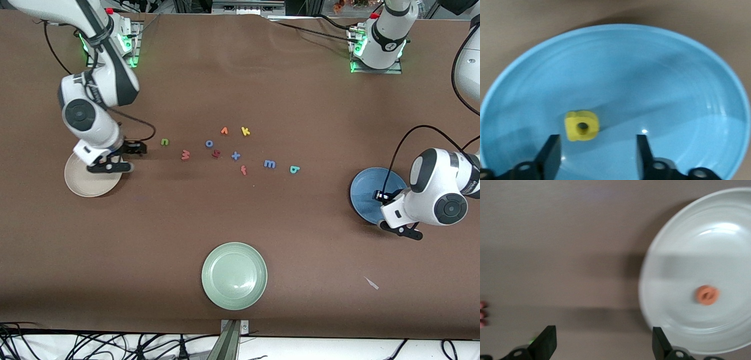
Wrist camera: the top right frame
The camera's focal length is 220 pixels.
> What is the depth value of the blue plate at pixel (684, 87)? No need to be exact.
approximately 165 mm
> What's the sideways correction so the jaws line up with the blue plate at pixel (684, 87)? No need to be exact.
right 65 mm
